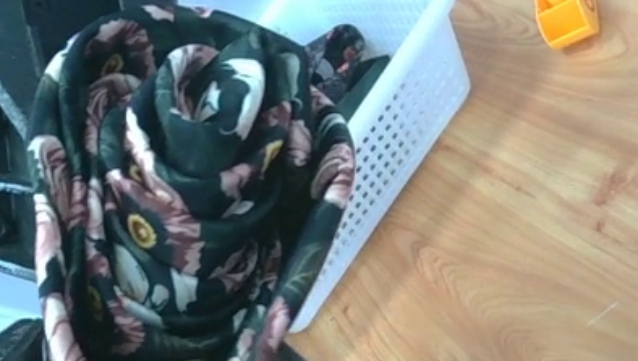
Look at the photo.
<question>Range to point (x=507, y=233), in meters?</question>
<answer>0.559</answer>
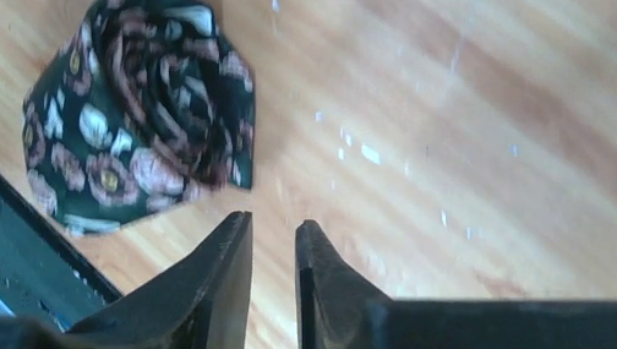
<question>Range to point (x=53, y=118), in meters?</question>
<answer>0.201</answer>
